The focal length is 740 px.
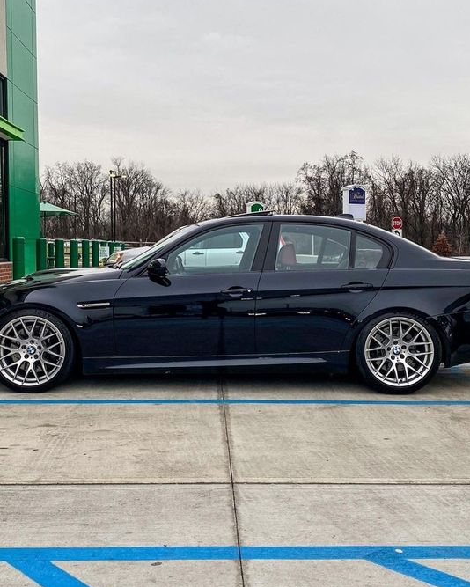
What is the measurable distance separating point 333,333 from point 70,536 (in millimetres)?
3467

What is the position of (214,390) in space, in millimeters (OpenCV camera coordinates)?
(-180, 838, 6467)

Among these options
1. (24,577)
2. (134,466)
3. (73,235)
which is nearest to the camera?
(24,577)

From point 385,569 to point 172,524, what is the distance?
1.00 metres

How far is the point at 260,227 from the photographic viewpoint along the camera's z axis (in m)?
6.54

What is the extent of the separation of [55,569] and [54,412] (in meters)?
2.75

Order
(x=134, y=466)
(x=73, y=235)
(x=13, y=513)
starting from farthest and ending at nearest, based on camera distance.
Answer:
(x=73, y=235) > (x=134, y=466) > (x=13, y=513)

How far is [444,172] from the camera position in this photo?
2854 inches

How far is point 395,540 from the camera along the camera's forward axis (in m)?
3.30

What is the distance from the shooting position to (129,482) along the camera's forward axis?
4.04 m

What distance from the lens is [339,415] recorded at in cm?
556

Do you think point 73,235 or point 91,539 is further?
point 73,235

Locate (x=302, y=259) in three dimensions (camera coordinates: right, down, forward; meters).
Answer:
(0.59, -0.30, 6.51)

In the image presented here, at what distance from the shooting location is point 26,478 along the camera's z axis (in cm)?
409

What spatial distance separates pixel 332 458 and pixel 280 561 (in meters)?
1.48

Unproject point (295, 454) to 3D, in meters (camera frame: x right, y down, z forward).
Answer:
(0.37, 0.98, 4.57)

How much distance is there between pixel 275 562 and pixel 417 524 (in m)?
0.79

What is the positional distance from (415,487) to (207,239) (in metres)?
3.15

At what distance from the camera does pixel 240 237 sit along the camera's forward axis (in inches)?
256

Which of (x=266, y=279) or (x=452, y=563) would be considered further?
(x=266, y=279)

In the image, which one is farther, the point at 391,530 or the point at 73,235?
the point at 73,235

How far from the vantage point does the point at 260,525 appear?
11.3 ft

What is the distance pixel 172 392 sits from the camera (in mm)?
6341
